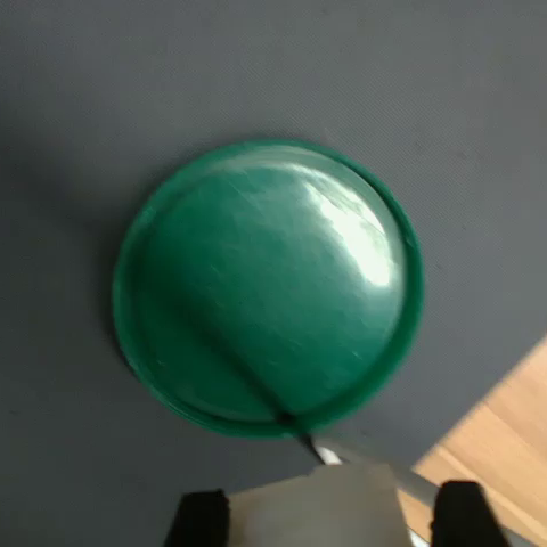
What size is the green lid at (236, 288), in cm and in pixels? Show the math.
Real size ≈ 8.8 cm
Edges: (113, 288), (422, 288)
Size in the image = 422 − 113 = 309 px
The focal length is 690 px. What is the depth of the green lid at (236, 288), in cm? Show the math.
Depth = focal length × real size ÷ size in the image = 690 × 8.8 ÷ 309 = 19.7 cm
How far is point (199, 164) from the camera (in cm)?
18.4
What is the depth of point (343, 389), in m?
0.21
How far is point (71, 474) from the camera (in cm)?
21.0
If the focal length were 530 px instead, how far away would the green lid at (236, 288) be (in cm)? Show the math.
Depth = focal length × real size ÷ size in the image = 530 × 8.8 ÷ 309 = 15.1 cm
